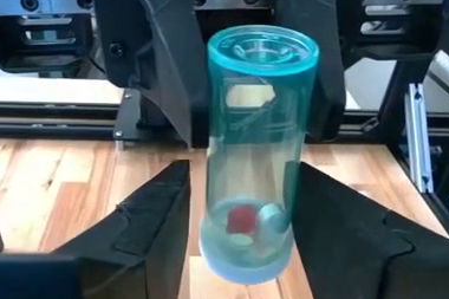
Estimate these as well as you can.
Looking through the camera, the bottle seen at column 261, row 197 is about 4in away.
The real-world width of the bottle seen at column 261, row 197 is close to 1in.
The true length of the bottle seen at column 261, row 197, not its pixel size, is 3in.
